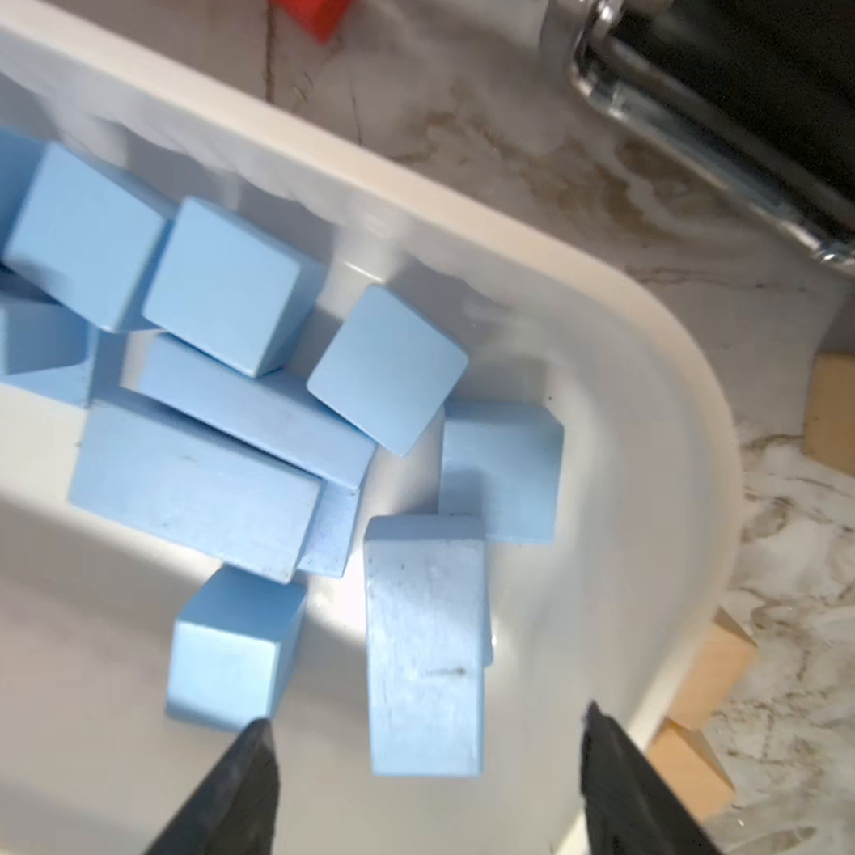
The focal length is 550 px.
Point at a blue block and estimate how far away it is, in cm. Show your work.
Location: (387, 371)
Edges: (337, 332), (439, 407)
Size in the image = √((439 − 337)² + (407 − 332)²) = 127 px
True size ≈ 3.0 cm
Depth = focal length × true size ÷ size in the image = 550 × 3.0 ÷ 127 = 13.0 cm
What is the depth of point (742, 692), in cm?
18.5
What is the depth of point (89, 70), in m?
0.094
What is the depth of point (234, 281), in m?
0.129
